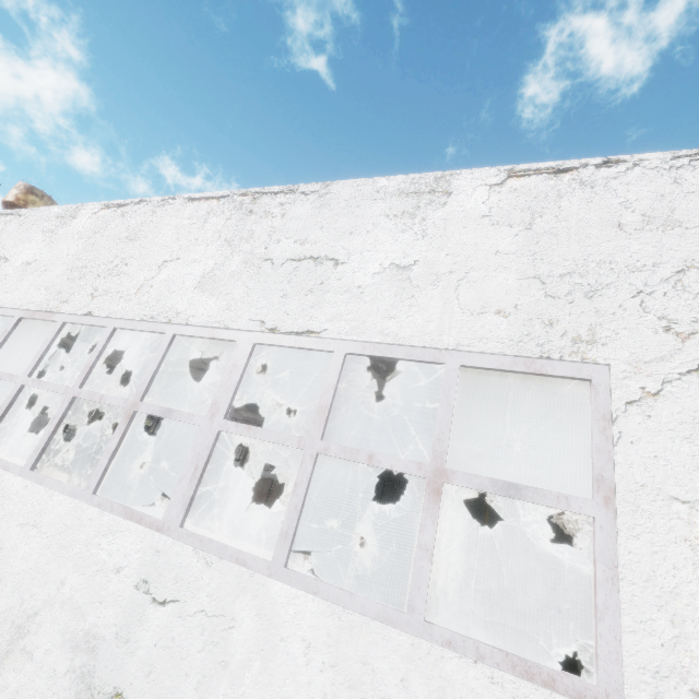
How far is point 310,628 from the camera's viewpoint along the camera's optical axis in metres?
2.92

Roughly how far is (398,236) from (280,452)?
2134 centimetres

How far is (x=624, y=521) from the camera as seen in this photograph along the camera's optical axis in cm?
265

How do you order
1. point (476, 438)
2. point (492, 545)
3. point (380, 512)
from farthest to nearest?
point (380, 512) > point (492, 545) > point (476, 438)

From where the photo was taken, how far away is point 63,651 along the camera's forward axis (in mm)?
3434

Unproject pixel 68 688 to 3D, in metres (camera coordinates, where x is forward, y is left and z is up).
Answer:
(3.27, 2.63, -3.17)

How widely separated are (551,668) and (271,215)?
6.08m

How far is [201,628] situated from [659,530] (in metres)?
3.86

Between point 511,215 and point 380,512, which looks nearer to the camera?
point 511,215

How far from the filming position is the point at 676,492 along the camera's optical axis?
104 inches

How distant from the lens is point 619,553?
258 cm

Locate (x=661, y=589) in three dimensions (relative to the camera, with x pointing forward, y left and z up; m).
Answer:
(2.43, -2.17, -1.67)

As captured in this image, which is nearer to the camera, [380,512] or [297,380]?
[297,380]

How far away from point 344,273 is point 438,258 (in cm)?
121

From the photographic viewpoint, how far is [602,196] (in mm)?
4016

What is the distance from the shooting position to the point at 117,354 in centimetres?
1652

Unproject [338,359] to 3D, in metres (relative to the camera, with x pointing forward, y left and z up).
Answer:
(4.09, 0.13, -0.12)

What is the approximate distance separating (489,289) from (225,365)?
11.5 metres

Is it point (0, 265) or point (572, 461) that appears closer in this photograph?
point (0, 265)

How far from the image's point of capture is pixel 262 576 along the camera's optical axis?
3219mm

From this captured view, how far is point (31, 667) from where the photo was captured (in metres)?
3.46

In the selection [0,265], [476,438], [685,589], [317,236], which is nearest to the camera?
[685,589]

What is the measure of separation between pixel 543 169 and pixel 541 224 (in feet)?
3.06
